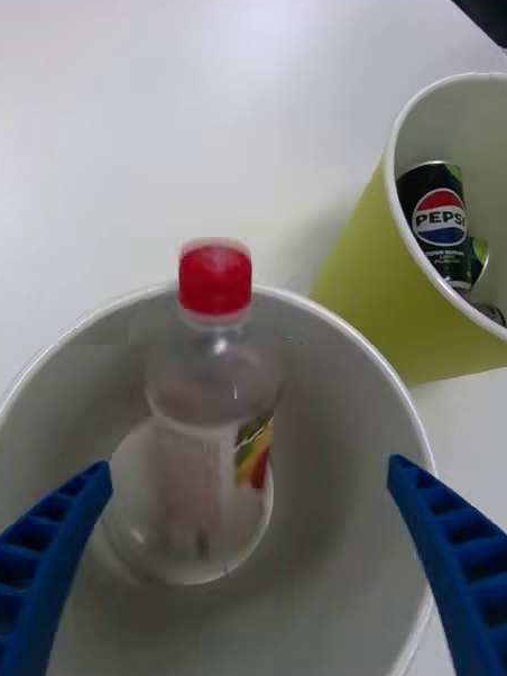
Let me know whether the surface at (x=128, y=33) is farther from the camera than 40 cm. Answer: Yes
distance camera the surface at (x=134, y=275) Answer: 43.6 cm
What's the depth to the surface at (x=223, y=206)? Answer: 47.8 cm
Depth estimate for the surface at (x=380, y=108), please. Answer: 56.4 cm
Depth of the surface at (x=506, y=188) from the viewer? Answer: 37.8 cm
